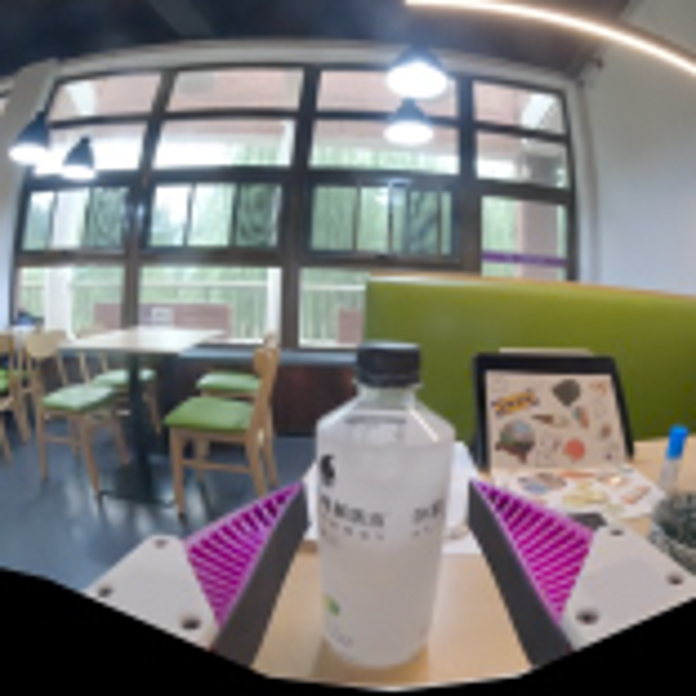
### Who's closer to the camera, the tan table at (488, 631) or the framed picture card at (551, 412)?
The tan table.

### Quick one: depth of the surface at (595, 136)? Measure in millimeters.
2288 mm.

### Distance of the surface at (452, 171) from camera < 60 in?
No.

